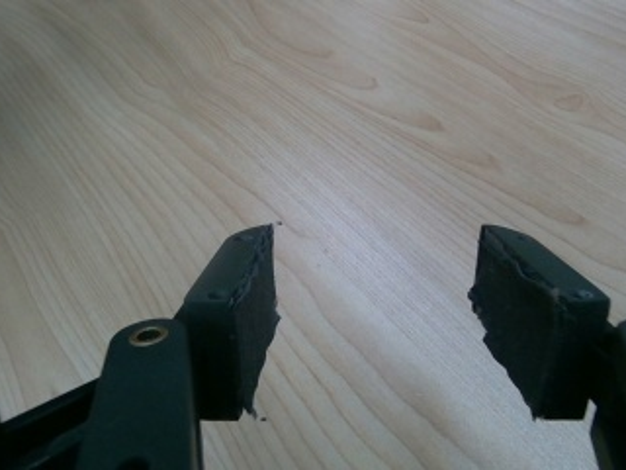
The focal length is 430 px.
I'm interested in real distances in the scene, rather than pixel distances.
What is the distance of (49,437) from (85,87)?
0.289 meters

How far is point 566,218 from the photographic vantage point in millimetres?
185

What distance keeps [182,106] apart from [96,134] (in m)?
0.056

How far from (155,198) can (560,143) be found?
213mm

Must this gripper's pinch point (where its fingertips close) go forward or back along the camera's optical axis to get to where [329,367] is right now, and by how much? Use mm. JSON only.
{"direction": "forward", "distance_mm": 63}

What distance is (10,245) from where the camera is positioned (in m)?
0.240

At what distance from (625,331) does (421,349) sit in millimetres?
112

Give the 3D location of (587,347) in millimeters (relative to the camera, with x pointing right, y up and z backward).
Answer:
(46, -19, -68)

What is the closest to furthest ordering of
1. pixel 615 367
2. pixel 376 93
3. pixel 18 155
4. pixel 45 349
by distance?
pixel 615 367 < pixel 45 349 < pixel 376 93 < pixel 18 155

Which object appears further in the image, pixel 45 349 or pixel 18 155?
pixel 18 155

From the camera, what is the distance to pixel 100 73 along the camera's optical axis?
30.1 centimetres

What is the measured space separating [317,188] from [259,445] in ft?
0.394

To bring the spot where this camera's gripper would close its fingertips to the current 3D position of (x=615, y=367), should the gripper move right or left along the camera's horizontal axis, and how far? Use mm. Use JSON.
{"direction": "right", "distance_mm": 30}

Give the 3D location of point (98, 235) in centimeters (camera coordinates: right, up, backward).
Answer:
(-11.2, -0.1, -23.1)

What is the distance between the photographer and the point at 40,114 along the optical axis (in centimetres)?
29.1

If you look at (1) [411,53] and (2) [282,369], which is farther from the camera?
(1) [411,53]

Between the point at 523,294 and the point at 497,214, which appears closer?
the point at 523,294

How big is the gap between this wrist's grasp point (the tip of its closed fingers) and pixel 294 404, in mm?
88

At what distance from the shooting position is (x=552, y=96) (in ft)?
0.719

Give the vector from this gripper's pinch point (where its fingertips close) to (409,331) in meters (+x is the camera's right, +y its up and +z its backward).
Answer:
(0.024, -0.034, -0.063)

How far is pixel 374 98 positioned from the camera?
0.242m

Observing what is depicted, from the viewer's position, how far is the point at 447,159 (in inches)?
8.37

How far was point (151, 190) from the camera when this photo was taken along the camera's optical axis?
0.240 meters

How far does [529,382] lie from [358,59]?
0.751 ft

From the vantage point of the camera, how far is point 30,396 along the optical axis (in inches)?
7.65

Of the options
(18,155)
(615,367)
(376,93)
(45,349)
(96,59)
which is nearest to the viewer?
(615,367)

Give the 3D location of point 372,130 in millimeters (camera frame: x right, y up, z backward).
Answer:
(33, 57, -231)
